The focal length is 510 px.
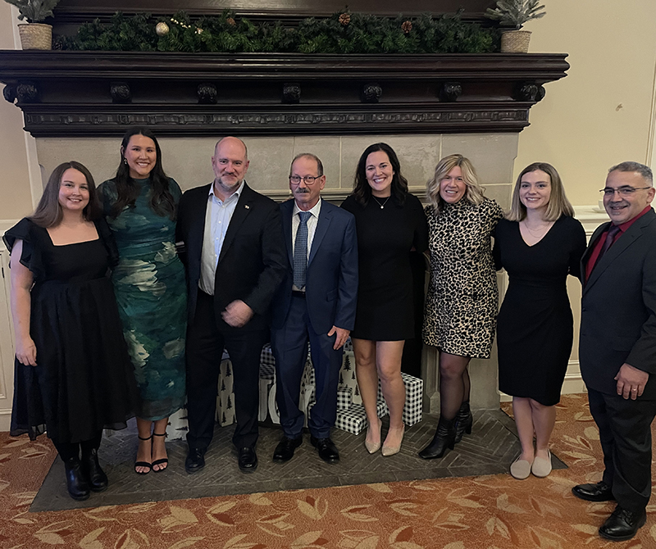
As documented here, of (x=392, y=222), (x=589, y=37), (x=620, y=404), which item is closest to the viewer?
(x=620, y=404)

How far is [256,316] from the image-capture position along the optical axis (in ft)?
8.93

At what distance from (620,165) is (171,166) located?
94.7 inches

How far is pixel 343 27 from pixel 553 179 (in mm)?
1488

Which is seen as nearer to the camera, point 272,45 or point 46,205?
point 46,205

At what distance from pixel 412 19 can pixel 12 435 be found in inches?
126

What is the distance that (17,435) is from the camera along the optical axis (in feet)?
8.27

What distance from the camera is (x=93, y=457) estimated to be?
8.91ft

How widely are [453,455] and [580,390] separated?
1.45 metres

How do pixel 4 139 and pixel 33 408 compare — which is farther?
pixel 4 139

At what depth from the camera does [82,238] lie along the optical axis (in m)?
2.46

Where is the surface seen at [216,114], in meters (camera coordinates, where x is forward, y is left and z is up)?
(3.04, 0.67, 0.95)

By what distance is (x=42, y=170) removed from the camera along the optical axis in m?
3.06

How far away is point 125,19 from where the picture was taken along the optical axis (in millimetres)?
2896

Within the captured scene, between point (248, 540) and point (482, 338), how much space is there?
156cm

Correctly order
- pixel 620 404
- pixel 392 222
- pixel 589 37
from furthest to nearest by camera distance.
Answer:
pixel 589 37
pixel 392 222
pixel 620 404

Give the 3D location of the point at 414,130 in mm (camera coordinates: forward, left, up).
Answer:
(3234, -547, 910)

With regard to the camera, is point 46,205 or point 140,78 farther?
point 140,78

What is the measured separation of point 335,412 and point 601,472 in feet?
4.92

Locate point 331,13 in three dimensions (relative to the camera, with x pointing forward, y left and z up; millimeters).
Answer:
(3156, -23, 1612)

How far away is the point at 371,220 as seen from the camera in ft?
9.16

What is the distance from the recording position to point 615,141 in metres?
3.63

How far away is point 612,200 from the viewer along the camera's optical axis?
2.27m
